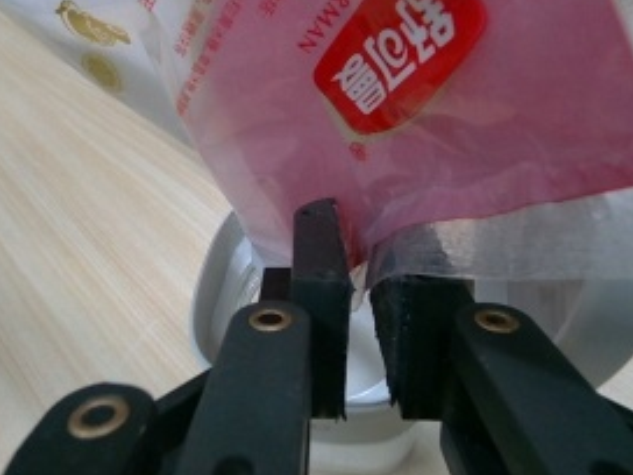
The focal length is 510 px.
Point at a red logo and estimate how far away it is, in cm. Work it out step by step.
Location: (408, 36)
Edges: (355, 16), (441, 83)
Size in the image = √((441 - 355)² + (83 - 16)²) = 109 px
Actual size ≈ 1.6 cm
Distance from the camera = focal length · actual size / size in the image = 510 · 1.6 / 109 = 7.5 cm
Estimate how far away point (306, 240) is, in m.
0.09
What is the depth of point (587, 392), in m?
0.06
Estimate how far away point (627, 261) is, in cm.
7.0
